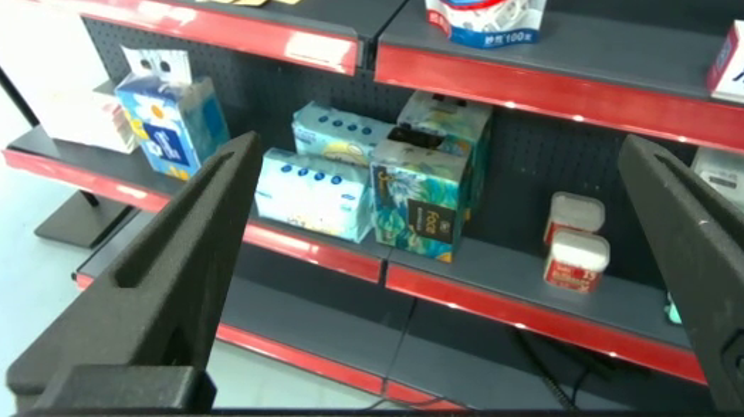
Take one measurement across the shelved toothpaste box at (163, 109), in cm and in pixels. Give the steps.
Real size ≈ 16.5 cm
Opposite edges: (130, 125), (212, 88)
Size in the image = sqrt((212 - 130)^2 + (125 - 88)^2) = 90 px
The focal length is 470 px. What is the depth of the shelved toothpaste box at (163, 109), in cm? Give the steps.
Distance = focal length * real size / size in the image = 470 * 16.5 / 90 = 86.2 cm
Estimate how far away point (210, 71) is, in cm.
103.7
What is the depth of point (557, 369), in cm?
107.9
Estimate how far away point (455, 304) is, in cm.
79.3
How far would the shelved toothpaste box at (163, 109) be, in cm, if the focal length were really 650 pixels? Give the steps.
Distance = focal length * real size / size in the image = 650 * 16.5 / 90 = 119.2 cm
